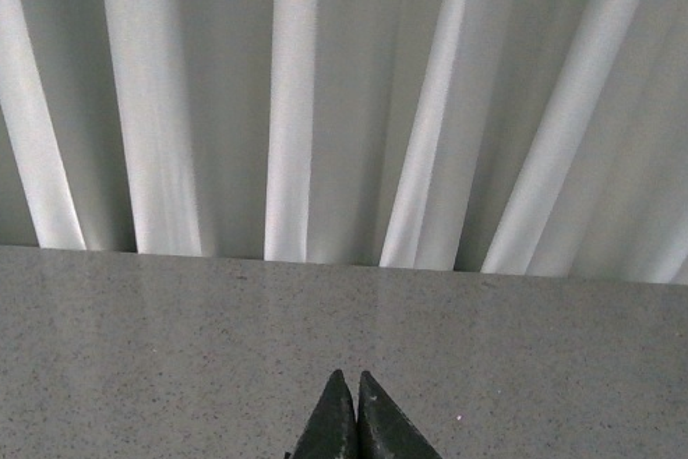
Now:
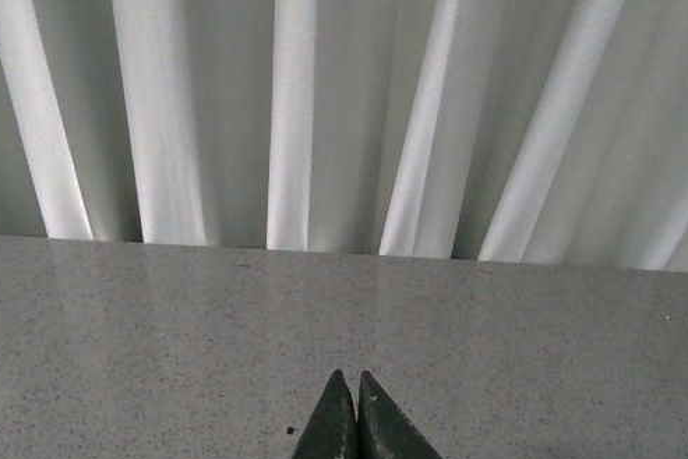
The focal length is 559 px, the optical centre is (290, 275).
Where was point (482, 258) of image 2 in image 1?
[485, 271]
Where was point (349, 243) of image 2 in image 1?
[349, 255]
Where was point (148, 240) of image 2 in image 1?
[142, 250]
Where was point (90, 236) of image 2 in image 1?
[82, 246]
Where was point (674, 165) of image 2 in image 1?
[684, 177]
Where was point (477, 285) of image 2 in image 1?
[481, 299]
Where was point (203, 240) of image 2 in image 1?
[198, 251]
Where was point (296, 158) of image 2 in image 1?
[295, 168]
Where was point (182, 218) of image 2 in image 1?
[177, 228]
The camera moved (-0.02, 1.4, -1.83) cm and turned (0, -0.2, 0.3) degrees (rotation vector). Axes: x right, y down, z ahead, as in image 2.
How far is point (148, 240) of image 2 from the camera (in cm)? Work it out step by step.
In image 1: (142, 250)
Lens distortion: small
With the camera's turn undone = (142, 250) rotated by (0, 0.2, -0.3) degrees = (144, 251)
Disparity in y = 251 − 240 = 11 px
Pixels from centre = 251 − 275 = -24 px
Depth = (focal length × move down − pixels from centre × move ahead) / disparity = (559 × 1.4 − (-24) × (-1.83)) / 11 = (782.6 − 43.92) / 11 = 738.68 / 11 = 67.2 cm
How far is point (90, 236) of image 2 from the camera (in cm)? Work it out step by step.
In image 1: (82, 246)
Lens distortion: small
With the camera's turn undone = (82, 246) rotated by (0, 0.2, -0.3) degrees = (84, 247)
Disparity in y = 247 − 236 = 11 px
Pixels from centre = 247 − 275 = -28 px
Depth = (focal length × move down − pixels from centre × move ahead) / disparity = (559 × 1.4 − (-28) × (-1.83)) / 11 = (782.6 − 51.24) / 11 = 731.36 / 11 = 66.5 cm
